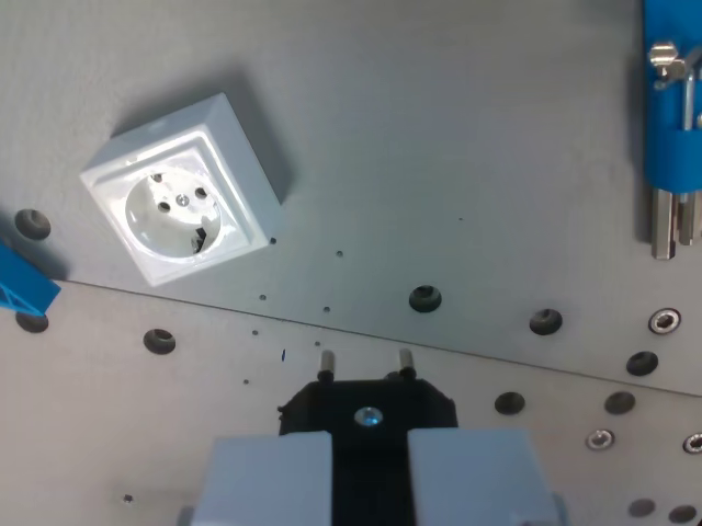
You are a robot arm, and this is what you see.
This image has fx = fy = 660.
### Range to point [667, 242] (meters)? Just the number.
0.340

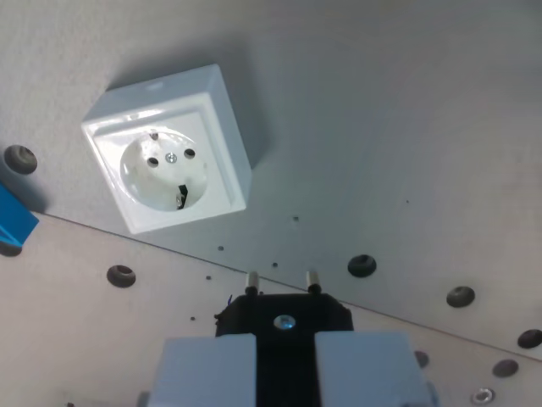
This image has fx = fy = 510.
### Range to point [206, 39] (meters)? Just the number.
0.260

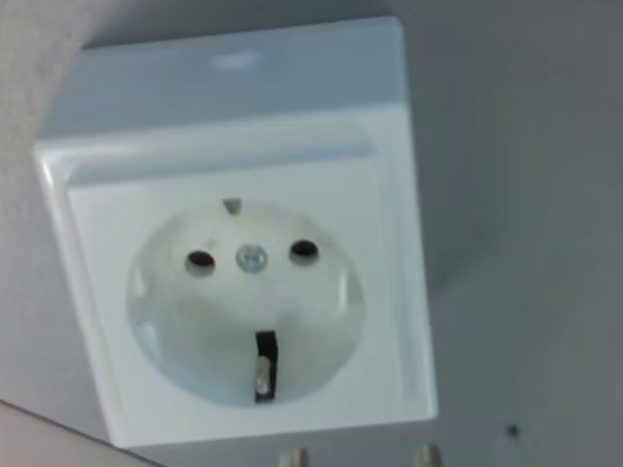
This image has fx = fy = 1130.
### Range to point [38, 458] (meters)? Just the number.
0.269

